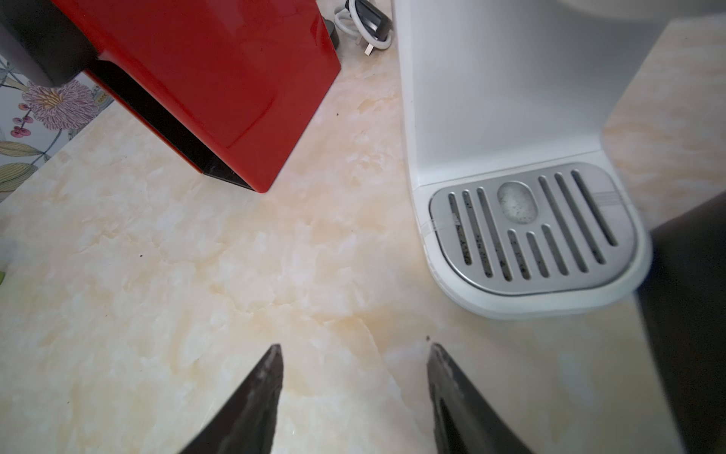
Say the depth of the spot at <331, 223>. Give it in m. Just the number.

0.21

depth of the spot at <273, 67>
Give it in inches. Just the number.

9

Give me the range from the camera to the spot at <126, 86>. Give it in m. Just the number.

0.20

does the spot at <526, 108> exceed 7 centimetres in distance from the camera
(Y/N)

Y

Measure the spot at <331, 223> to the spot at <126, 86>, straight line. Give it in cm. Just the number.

19

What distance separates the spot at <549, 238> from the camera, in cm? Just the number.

15

